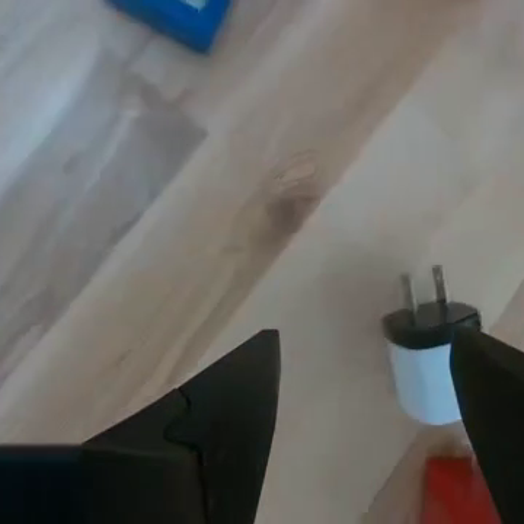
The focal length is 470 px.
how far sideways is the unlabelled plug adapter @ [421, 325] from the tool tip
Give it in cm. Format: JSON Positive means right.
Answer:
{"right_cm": 2.1}
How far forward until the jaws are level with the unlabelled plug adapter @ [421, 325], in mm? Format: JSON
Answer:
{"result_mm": 48}
